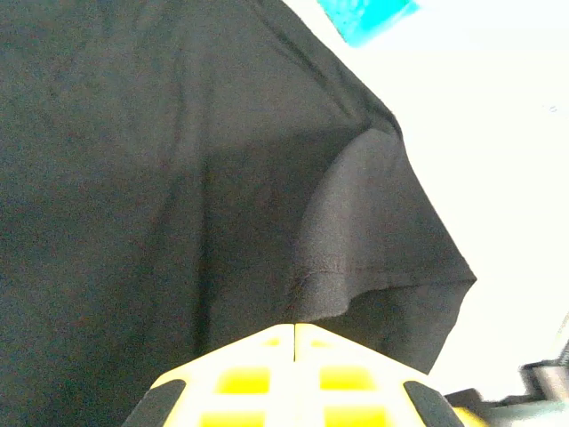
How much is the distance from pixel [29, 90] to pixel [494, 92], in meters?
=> 0.511 m
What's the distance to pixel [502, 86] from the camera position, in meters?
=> 0.471 m
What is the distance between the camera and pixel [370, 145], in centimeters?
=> 33.8 cm
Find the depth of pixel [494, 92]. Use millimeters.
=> 460 mm
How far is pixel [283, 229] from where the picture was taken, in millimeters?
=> 285 mm
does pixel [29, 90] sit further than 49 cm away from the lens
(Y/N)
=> N
